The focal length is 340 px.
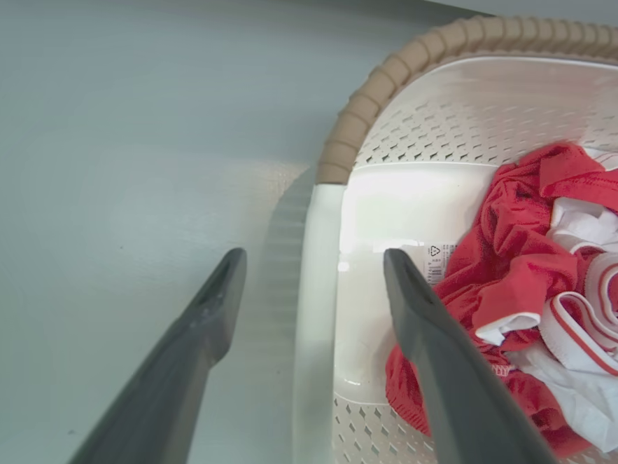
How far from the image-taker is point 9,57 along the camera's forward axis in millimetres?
197

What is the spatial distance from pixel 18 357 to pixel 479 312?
26.5 centimetres

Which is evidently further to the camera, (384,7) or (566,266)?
(384,7)

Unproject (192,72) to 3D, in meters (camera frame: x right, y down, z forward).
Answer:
(-0.073, -0.100, 0.219)

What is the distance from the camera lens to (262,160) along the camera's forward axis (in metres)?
0.224

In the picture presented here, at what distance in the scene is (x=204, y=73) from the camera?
221 mm

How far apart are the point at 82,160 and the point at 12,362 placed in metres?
0.126

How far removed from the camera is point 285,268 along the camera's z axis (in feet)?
0.755

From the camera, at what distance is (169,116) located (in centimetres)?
21.6

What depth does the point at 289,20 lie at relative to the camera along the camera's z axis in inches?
9.18

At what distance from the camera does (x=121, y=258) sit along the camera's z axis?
20.4 cm

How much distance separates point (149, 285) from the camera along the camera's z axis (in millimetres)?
208

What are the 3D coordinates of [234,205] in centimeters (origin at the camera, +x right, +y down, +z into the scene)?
(-4.8, -1.7, 22.0)

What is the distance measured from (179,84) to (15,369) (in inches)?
7.79

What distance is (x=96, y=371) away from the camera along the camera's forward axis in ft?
0.672

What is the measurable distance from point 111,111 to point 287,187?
4.57 inches

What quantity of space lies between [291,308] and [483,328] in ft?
0.383

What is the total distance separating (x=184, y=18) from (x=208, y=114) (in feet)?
0.203

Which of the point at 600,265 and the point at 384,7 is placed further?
the point at 384,7

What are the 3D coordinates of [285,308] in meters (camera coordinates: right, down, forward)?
(-0.016, 0.052, 0.229)
